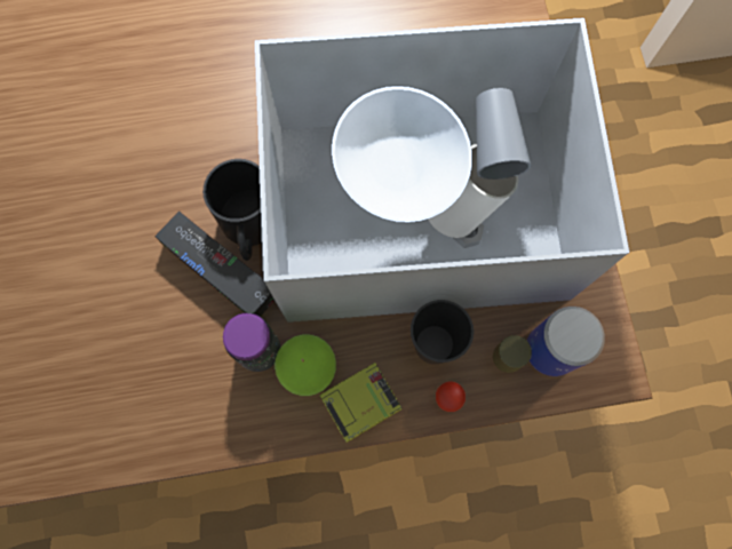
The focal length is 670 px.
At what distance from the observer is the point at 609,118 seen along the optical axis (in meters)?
1.80

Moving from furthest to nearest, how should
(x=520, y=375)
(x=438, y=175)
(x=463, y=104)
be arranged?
1. (x=463, y=104)
2. (x=520, y=375)
3. (x=438, y=175)

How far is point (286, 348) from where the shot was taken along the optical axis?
0.87 m

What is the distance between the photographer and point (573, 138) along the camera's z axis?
0.88m

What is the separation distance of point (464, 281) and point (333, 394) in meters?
0.23

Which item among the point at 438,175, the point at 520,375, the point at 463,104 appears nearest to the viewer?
the point at 438,175

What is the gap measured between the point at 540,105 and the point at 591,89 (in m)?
0.21

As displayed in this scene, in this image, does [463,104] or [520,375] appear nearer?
[520,375]

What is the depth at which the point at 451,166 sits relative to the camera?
84.4cm

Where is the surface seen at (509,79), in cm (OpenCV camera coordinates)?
(19.9, -27.0, 93.1)

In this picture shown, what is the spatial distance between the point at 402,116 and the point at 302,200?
215 mm

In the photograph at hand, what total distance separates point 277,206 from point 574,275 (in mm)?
384

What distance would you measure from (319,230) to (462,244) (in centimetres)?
20.6

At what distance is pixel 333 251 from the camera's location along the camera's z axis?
0.97m

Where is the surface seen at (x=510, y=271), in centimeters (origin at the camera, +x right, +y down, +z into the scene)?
(16.7, -0.3, 77.5)

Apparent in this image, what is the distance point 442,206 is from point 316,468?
0.94 meters

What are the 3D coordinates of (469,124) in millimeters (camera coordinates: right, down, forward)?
(157, -228, 1021)

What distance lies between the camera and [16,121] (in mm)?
1028

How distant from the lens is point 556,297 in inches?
36.59

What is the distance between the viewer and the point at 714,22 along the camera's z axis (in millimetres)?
1671

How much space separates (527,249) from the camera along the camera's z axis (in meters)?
0.97

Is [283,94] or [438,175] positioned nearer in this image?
[438,175]
